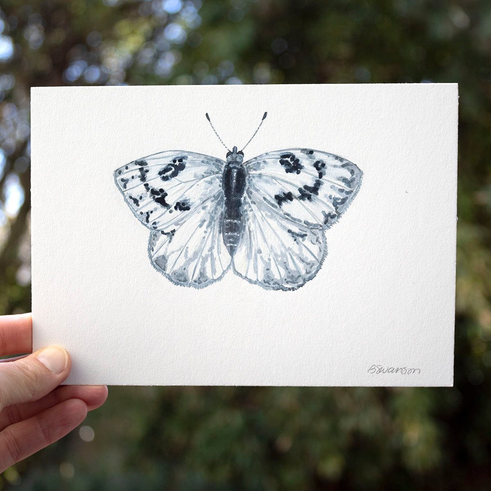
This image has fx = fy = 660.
Tell me how far into the scene the watercolor paper sits, measured from the camera.
[A] 27.6cm [B] 44.8cm [C] 72.8cm
[A] 27.6cm
The watercolor paper, length end to end?
[A] 17.7cm [B] 37.2cm [C] 4.0cm [D] 8.4cm
[A] 17.7cm
